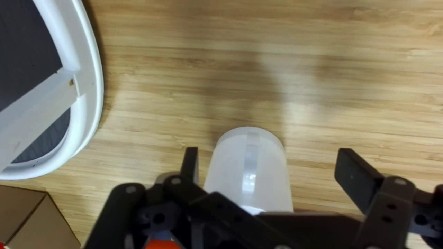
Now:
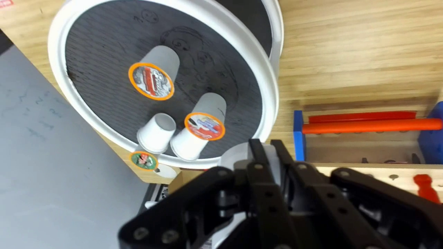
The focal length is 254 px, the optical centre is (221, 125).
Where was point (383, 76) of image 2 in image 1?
[291, 173]
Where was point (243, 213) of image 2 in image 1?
moved
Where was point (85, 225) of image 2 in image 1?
out of view
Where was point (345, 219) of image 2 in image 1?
on the gripper
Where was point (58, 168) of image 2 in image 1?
out of view
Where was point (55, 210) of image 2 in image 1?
out of view
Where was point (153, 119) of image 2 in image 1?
out of view
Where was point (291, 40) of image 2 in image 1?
[127, 79]
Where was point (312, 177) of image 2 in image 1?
on the gripper
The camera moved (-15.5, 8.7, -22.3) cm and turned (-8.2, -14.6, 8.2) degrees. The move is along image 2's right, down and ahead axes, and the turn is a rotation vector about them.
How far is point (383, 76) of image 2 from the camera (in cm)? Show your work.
Same point in image 1: (291, 173)
Lens distortion: small
Corrected for the turn = (291, 173) rotated by (8.2, 14.6, -8.2) degrees = (370, 123)
Shift in y = 123 - 76 = 47 px
Pixels from centre = 123 - 125 = -2 px
Depth = (focal length * move down - pixels from centre * move ahead) / shift = (254 * 8.7 - (-2) * (-22.3)) / 47 = (2209.8 - 44.6) / 47 = 2165.2 / 47 = 46.1 cm
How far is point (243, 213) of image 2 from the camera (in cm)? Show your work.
Same point in image 1: it moved, so can't triangulate
Depth by eye ~ 13.0 cm
